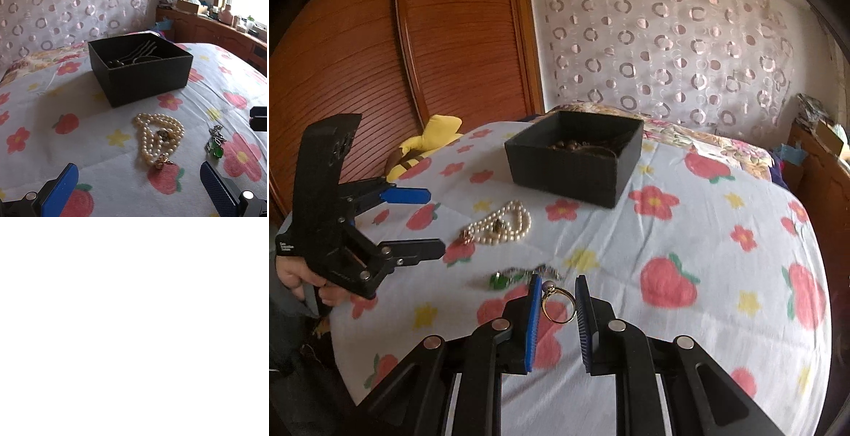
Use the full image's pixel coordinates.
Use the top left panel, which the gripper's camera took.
the green pendant @ <215, 144> depth value (cm): 15.4
spatial distance the green pendant @ <215, 144> to the flowered bedsheet @ <115, 199> (cm): 12.4
dist the black box @ <139, 81> to the point at <226, 140> (cm): 13.0
the flowered bedsheet @ <115, 199> depth from viewpoint (cm): 11.4
distance from camera to the black box @ <139, 81> (cm): 18.9
the point at <226, 140> camera distance (cm): 15.6
distance from camera to the point at <95, 174> (cm): 13.2
